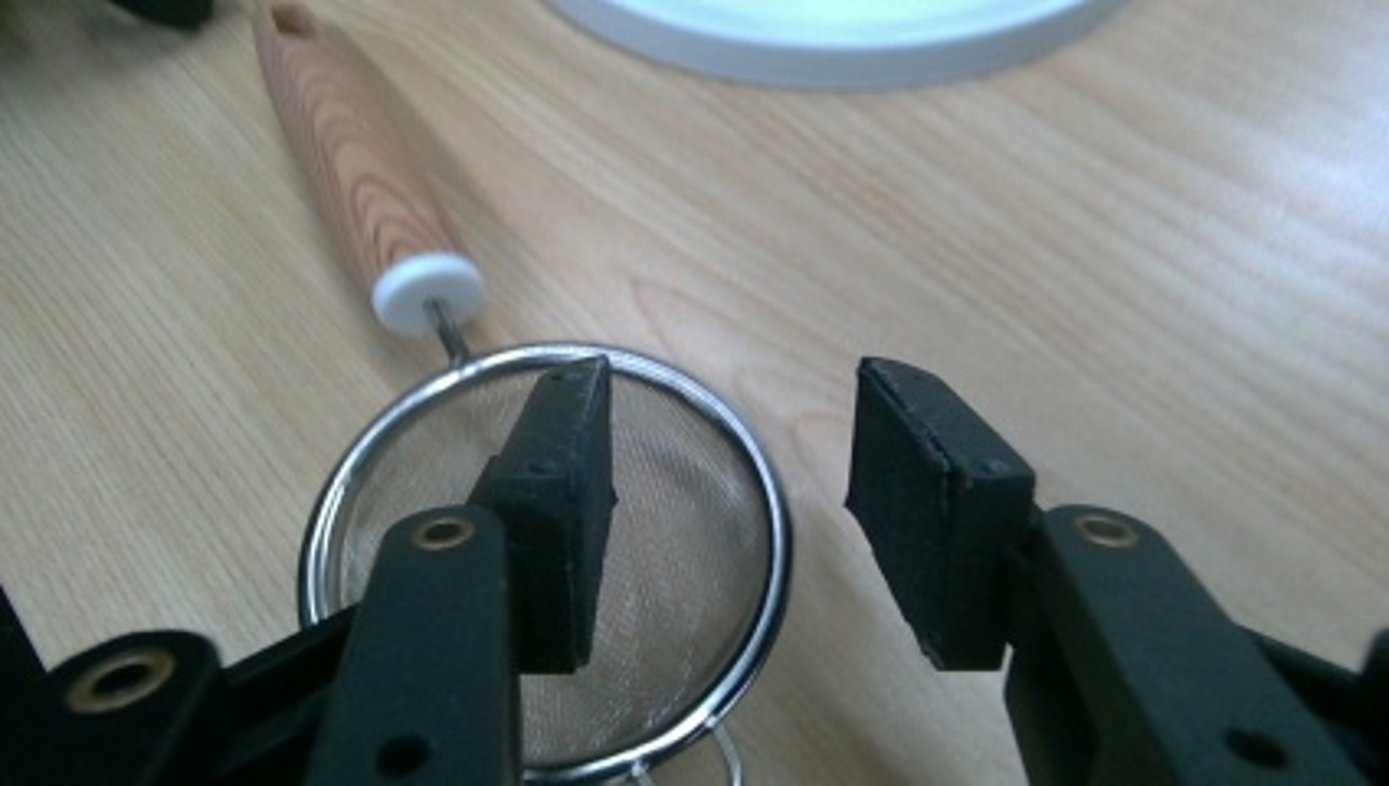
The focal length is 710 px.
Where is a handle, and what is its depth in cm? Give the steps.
Position in the image: (378, 204)
Endpoints: (314, 190), (399, 141)
Apparent size = √((399 - 314)² + (190 - 141)²) = 98 px
Real size ≈ 2.0 cm
Depth = focal length × real size / apparent size = 710 × 2.0 / 98 = 14.5 cm
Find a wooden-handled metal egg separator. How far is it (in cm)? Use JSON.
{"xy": [696, 564], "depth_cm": 12.6}
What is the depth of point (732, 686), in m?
0.115
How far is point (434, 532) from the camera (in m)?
0.070
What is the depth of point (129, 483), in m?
0.140
